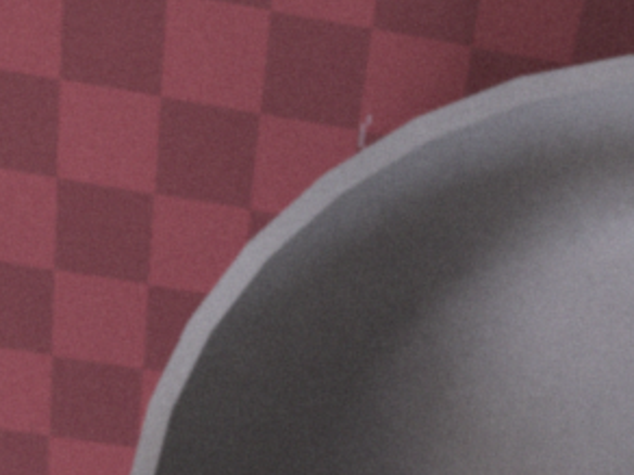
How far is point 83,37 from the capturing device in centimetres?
14.3

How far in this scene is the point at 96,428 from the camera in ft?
0.524

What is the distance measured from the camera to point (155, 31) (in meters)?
0.141

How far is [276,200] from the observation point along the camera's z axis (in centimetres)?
14.5

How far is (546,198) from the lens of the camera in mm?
123

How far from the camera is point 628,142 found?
110 mm
